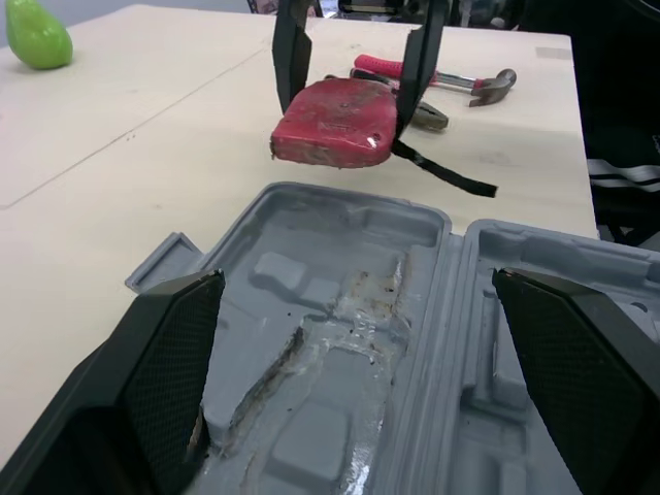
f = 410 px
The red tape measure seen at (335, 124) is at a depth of 0.200 m.
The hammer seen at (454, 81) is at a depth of 0.429 m.
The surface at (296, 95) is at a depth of 0.221 m.
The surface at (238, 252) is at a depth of 0.226 m.
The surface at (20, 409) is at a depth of 0.175 m.
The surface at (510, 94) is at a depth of 0.425 m.
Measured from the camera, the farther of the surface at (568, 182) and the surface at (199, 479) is the surface at (568, 182).
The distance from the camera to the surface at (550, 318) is 0.078 m.
